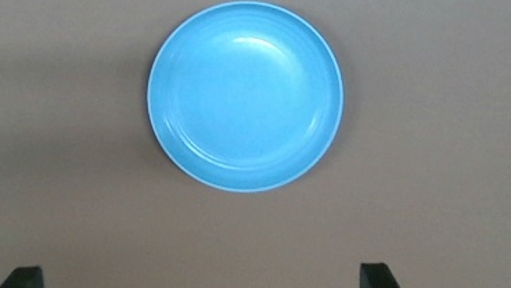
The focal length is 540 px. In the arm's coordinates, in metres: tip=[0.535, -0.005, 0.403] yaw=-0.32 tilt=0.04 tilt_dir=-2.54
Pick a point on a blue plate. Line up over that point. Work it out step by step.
Blue plate: pixel (245, 96)
Where the gripper would land: (234, 76)
Offset right in the image ≈ 0.011 m
Offset up in the image ≈ -0.022 m
Image right, in the arm's axes = (cos(yaw), sin(yaw)) = (cos(-0.32), sin(-0.32)) = (0.949, -0.315)
Image up, in the arm's axes = (-sin(yaw), cos(yaw)) = (0.315, 0.949)
Move = offset right × image right + offset up × image up = 0.011 × (0.949, -0.315) + (-0.022) × (0.315, 0.949) = (0.004, -0.024) m
New position = tip + move = (0.535, -0.005) + (0.004, -0.024) = (0.539, -0.029) m
Distance to move = √(0.004² + (-0.024)²) = 0.024 m
Lined up before the move (within 0.02 m)? 0.024 ≥ 0.02, so no
